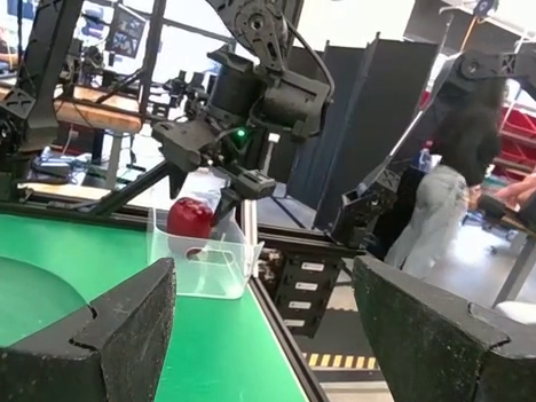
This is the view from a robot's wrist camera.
**Question:** Does the fruit at (191, 215) appear to the right of the jaws? (yes/no)
**Answer:** no

**Question:** Quick question: does the tub at (206, 266) need to move left to line up with the motionless gripper? (yes/no)
**Answer:** no

**Question:** Would the fingertips undershoot the tub at (206, 266) if the gripper advanced 10 cm? (yes/no)
**Answer:** yes

